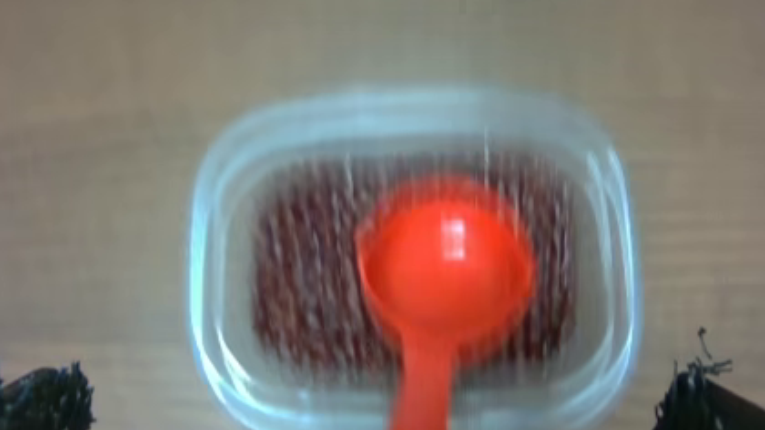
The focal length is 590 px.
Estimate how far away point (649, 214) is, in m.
0.273
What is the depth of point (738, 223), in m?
0.269
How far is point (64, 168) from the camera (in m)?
0.299
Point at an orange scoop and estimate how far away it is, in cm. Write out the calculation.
Location: (445, 245)
Endpoints: (383, 332), (525, 310)
Size in pixels = sqrt((525 - 383)^2 + (332 - 310)^2) = 144 px
Real size ≈ 5.5 cm
Distance = focal length * real size / size in pixels = 590 * 5.5 / 144 = 22.5 cm
